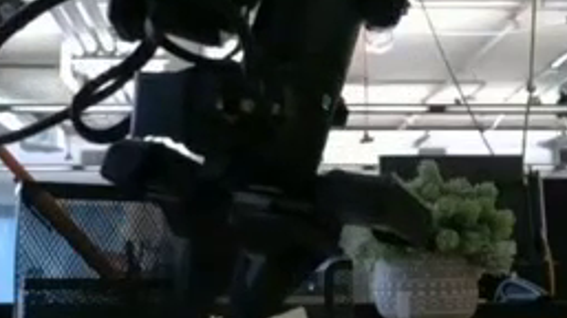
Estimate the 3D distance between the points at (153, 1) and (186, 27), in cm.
2.2
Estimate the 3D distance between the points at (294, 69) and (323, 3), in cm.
4.2
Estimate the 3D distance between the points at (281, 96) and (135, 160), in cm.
11.0
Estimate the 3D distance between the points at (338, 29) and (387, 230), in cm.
12.3
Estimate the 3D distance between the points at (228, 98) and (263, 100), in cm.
1.6
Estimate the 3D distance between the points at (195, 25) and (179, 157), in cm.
7.5
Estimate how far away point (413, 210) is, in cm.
31.5
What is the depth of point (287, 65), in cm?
35.3
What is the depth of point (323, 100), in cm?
36.5
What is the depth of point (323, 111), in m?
0.366
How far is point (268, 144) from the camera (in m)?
0.341
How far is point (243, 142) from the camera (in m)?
0.329
